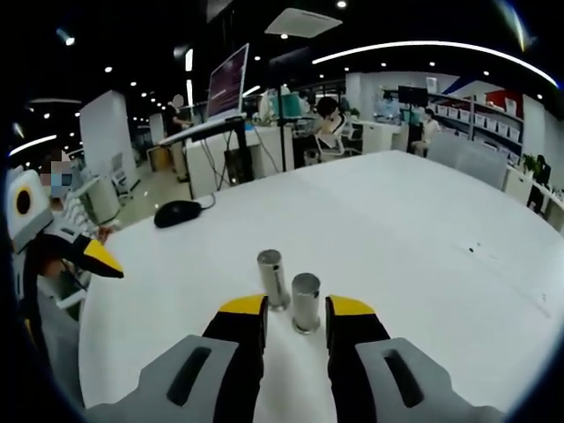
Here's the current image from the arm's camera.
Operator: Is it the case that point (220, 85) is closer to the camera than point (279, 343)? Write 1 for yes and 0 for no.
Robot: 0
Operator: Find the distance between point (264, 203) and the camera.
Robot: About 36.7 cm.
Operator: Tell me the distance from the viewpoint to point (251, 204).
Robot: About 36.5 cm.
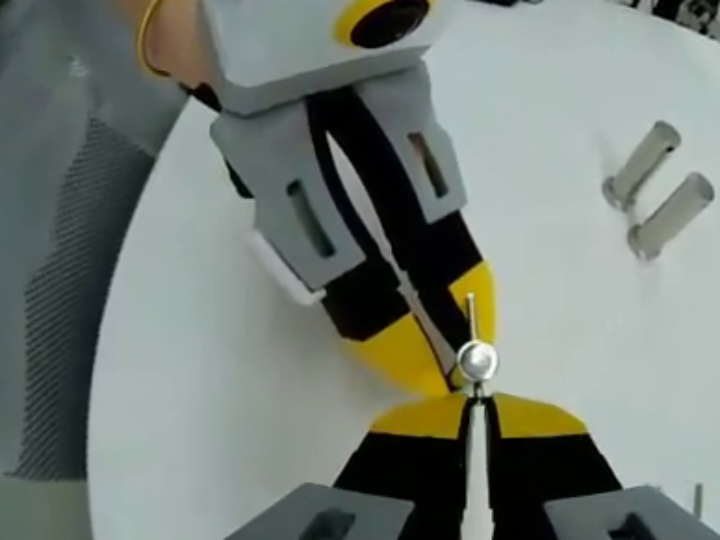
Operator: Is it the case that point (249, 21) is closer to the camera than point (238, 470)? Write 1 for yes and 0 for no.
Robot: 1
Operator: Find the distance between point (312, 99) and the camera.
Robot: About 12.2 cm.
Operator: Tell me the distance from the viewpoint to point (403, 69).
Robot: About 13.3 cm.
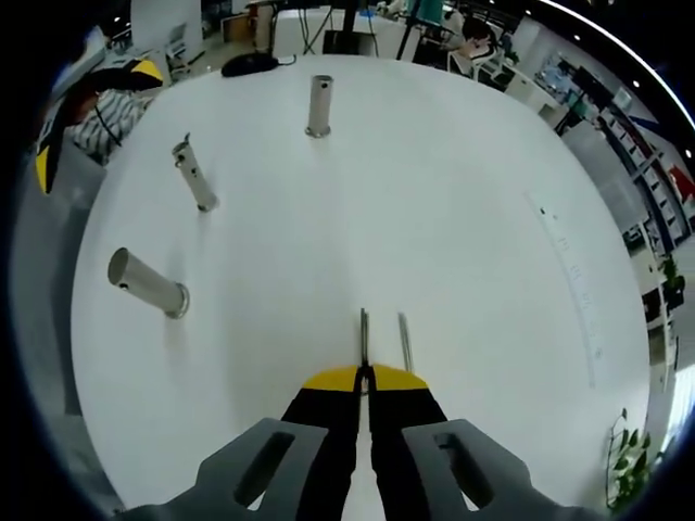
Operator: Is it the case that point (229, 213) is closer to the camera than point (359, 446)? Write 1 for yes and 0 for no.
Robot: 0
Operator: Find the distance between point (186, 287) and the camera.
Robot: About 12.9 cm.
Operator: Tell me the distance from the viewpoint to point (263, 343).
Robot: About 12.7 cm.
